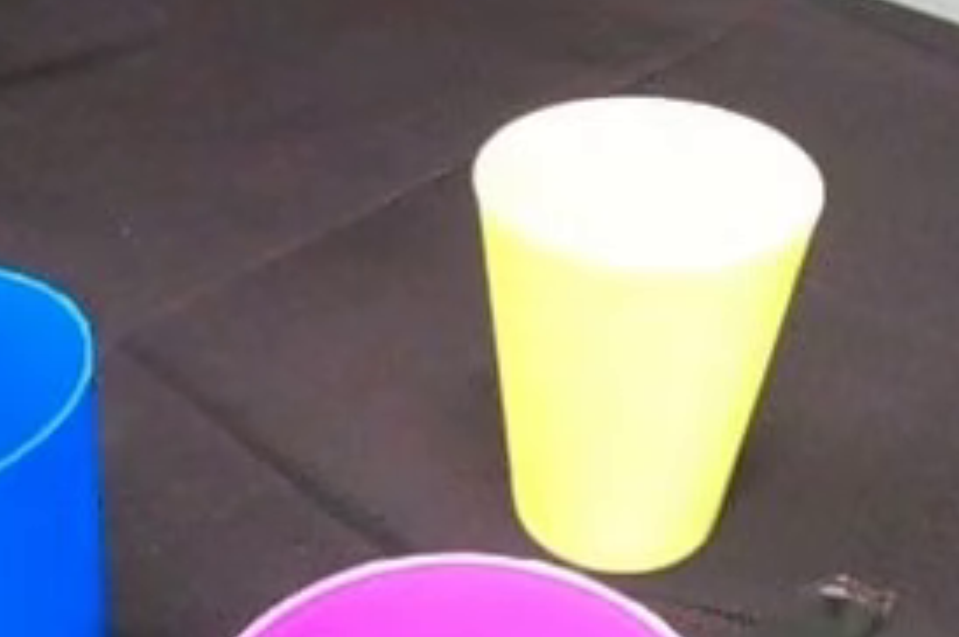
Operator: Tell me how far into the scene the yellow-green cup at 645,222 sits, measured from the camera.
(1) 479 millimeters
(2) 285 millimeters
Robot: 2
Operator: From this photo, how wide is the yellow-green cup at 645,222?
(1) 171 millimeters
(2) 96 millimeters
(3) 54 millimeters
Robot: 3
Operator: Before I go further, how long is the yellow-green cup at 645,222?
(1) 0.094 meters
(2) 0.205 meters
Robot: 1
